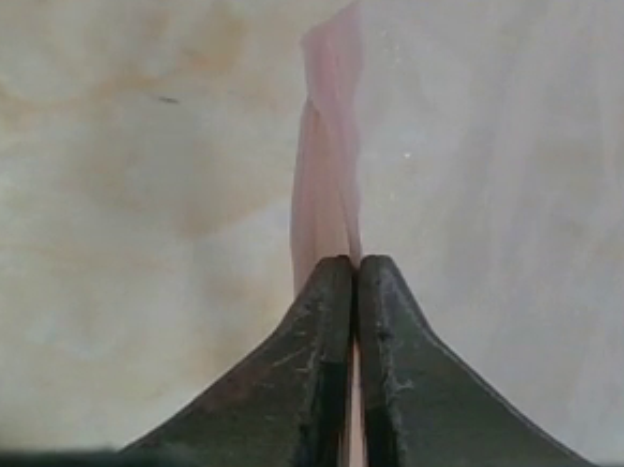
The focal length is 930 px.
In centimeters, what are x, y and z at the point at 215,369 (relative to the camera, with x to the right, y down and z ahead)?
(-2.5, 3.5, 25.2)

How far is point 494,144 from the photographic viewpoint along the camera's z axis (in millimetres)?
255

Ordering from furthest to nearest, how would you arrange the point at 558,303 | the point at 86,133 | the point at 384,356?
the point at 558,303 → the point at 86,133 → the point at 384,356

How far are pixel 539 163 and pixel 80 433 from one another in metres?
0.143

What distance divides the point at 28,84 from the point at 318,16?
74mm

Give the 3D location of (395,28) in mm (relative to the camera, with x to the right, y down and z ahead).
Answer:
(22, -55, 244)

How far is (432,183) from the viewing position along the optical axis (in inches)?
10.00

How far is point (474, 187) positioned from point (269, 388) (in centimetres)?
17.3

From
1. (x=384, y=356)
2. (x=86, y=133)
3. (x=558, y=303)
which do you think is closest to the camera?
(x=384, y=356)

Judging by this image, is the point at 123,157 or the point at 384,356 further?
the point at 123,157

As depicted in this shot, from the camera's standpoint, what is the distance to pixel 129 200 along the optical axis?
0.239 m

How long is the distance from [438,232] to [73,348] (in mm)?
100

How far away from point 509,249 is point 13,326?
0.133 m

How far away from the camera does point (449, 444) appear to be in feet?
0.258

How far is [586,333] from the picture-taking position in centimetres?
27.2

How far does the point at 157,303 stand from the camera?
24.5 cm

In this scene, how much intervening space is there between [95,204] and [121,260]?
0.051 feet

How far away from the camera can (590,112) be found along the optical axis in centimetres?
26.0

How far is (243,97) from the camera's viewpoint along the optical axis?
0.240 m

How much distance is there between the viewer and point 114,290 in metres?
0.243

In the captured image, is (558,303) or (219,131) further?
(558,303)

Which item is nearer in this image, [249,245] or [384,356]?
[384,356]

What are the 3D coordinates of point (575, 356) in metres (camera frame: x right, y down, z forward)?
(0.078, 0.036, 0.273)
